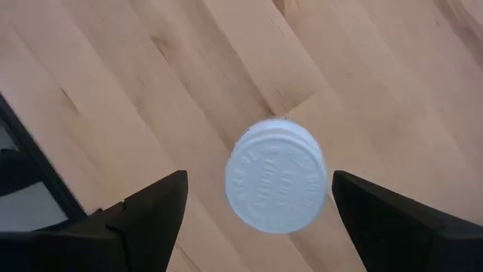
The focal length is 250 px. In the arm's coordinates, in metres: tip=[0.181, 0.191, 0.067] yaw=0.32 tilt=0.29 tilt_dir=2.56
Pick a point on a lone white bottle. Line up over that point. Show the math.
Lone white bottle: pixel (275, 185)
Spot straight below the gripper: (263, 179)
Error right in the picture: about 0.006 m
Error up in the picture: about 0.002 m
Picture right, in the arm's axes = (cos(yaw), sin(yaw)) = (cos(0.32), sin(0.32)) = (0.949, 0.315)
Picture up, in the arm's axes = (-sin(yaw), cos(yaw)) = (-0.315, 0.949)
Move = error right * picture right + error up * picture up = 0.006 * (0.949, 0.315) + 0.002 * (-0.315, 0.949) = (0.005, 0.004) m
New position = tip + move = (0.181, 0.191) + (0.005, 0.004) = (0.186, 0.195) m
Distance to move = sqrt(0.005^2 + 0.004^2) = 0.006 m
Lined up already (within 0.02 m)? 0.006 < 0.02, so yes
